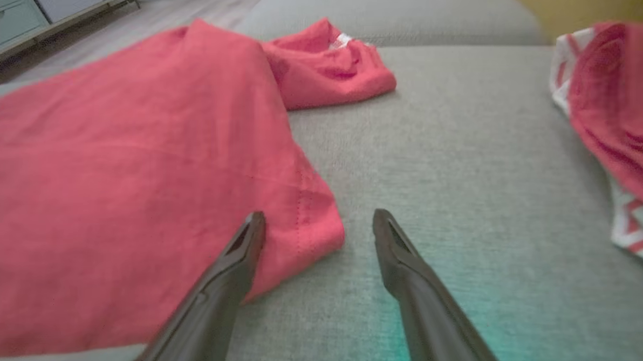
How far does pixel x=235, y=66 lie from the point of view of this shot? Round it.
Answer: 12 cm
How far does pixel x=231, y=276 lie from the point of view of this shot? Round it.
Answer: 7 cm
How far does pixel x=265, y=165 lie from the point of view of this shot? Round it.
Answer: 11 cm
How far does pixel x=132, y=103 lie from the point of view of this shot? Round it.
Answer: 11 cm
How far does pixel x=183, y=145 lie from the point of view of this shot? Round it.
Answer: 10 cm
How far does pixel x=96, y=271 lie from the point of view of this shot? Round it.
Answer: 8 cm
